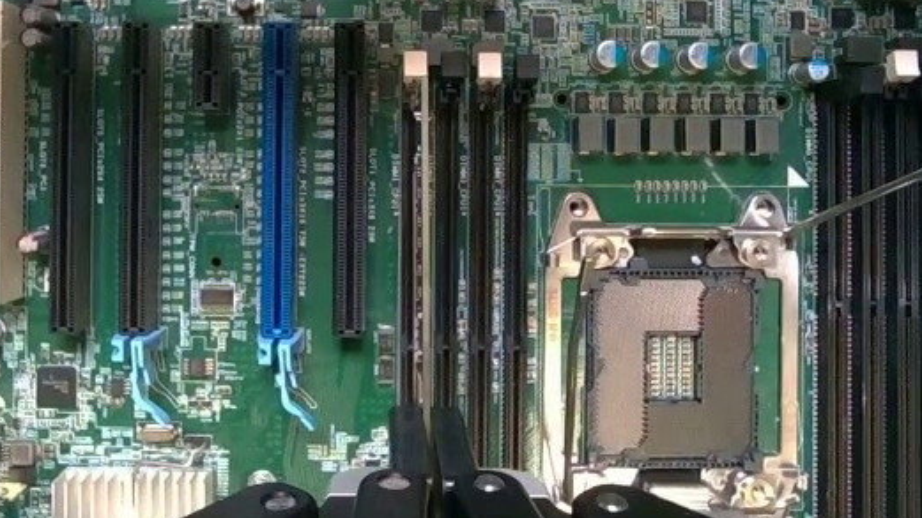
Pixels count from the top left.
Not the length, the width: how wide is the bare CPU socket at pixel <673, 356> (millimeters)? -> Roughly 49 millimetres
distance camera the bare CPU socket at pixel <673, 356>
Use millimeters. -> Roughly 205 millimetres
